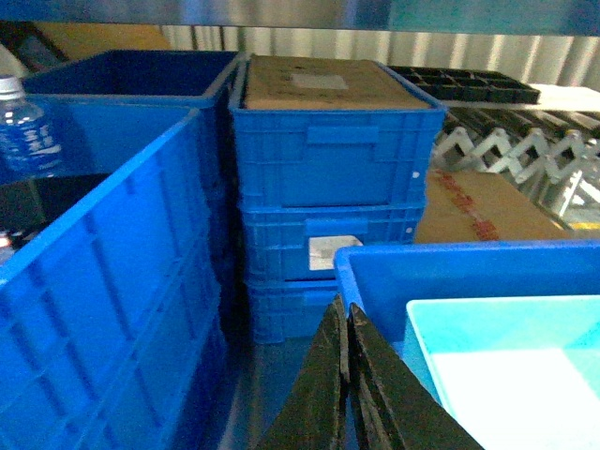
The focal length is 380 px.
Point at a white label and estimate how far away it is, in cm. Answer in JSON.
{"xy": [301, 80], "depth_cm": 69.7}
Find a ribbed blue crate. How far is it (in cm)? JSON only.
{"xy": [301, 158], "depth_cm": 57.0}
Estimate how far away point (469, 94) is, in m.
1.135
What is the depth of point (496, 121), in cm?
109.1
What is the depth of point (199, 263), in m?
0.566
